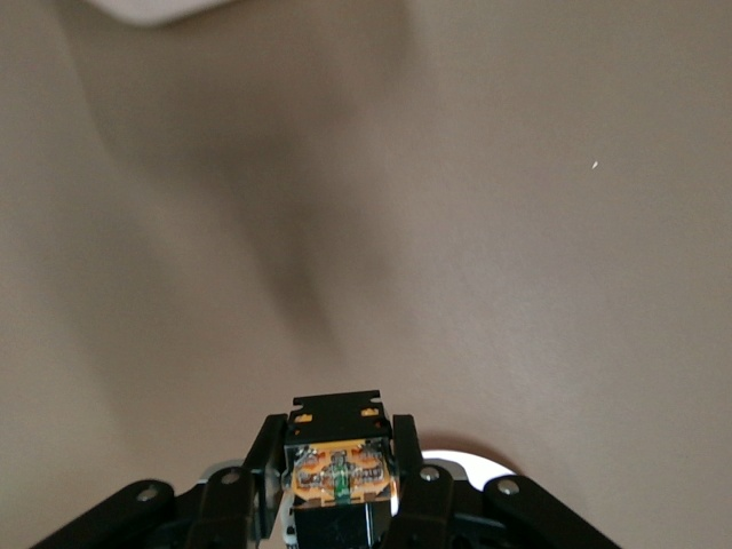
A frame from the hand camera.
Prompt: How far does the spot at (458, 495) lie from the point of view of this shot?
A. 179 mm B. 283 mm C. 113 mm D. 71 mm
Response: C.

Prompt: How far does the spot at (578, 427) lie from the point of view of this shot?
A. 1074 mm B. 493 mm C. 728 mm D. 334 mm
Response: D.

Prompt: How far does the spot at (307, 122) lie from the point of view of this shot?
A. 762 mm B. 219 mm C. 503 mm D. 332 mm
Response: D.

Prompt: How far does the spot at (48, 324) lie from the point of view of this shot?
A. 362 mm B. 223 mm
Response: A.

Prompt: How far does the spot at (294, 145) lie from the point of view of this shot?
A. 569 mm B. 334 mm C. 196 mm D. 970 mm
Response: B.

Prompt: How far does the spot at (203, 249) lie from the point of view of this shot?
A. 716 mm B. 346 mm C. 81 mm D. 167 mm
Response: B.

